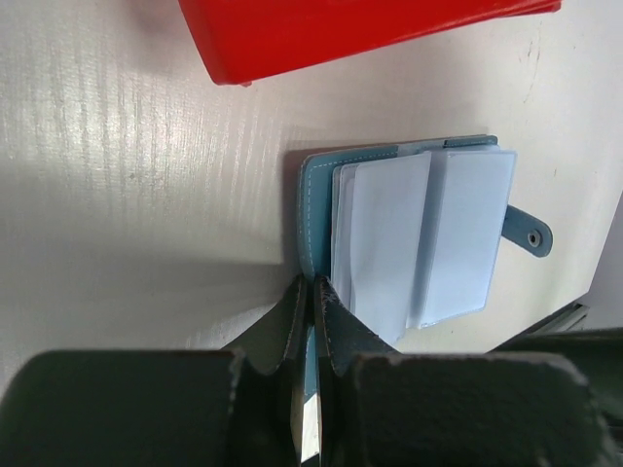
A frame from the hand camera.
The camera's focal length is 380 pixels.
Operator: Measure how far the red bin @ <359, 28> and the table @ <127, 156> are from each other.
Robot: Around 6 centimeters.
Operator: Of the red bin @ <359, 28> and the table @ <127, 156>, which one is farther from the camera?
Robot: the table
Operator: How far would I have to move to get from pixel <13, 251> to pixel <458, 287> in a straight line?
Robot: I'd say 19 centimeters.
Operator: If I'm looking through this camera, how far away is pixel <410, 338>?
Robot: It's 21 centimeters away.
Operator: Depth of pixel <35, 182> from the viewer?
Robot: Looks like 8 centimeters.
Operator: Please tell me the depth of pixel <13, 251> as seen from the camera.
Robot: Somewhere near 8 centimeters.
